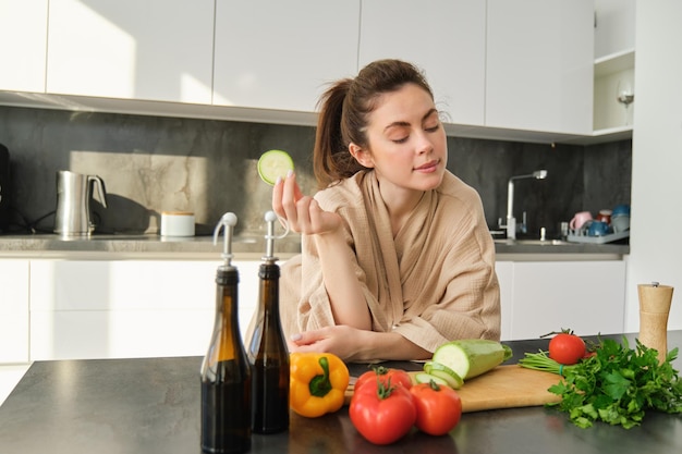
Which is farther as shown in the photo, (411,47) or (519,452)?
(411,47)

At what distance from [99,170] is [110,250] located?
0.75m

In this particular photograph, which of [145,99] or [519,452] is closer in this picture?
[519,452]

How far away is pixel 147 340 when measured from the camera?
248 centimetres

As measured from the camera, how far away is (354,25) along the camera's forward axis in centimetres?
289

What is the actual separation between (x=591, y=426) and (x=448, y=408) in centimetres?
23

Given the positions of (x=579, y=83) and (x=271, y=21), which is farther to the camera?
(x=579, y=83)

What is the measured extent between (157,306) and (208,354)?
187 cm

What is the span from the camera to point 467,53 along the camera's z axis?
3.08 metres

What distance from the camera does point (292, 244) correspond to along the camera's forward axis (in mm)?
2648

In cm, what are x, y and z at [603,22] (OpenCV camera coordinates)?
(155, -121, 352)

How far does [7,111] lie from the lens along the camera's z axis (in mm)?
2906

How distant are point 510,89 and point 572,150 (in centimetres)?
89

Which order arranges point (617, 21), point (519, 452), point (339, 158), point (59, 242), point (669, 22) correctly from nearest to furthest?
point (519, 452) → point (339, 158) → point (59, 242) → point (669, 22) → point (617, 21)

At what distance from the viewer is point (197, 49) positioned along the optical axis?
2.71 metres

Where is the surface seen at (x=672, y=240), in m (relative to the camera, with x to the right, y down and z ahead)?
(1.60, 0.06, 2.86)

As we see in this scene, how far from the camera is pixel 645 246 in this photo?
3008mm

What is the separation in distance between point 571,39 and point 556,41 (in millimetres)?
102

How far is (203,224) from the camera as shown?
3.16 metres

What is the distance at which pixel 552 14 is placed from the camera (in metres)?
3.23

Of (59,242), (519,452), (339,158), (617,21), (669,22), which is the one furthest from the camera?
(617,21)

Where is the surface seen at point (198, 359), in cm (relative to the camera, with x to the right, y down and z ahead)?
(-27, 26, 114)

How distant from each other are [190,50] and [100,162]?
788mm
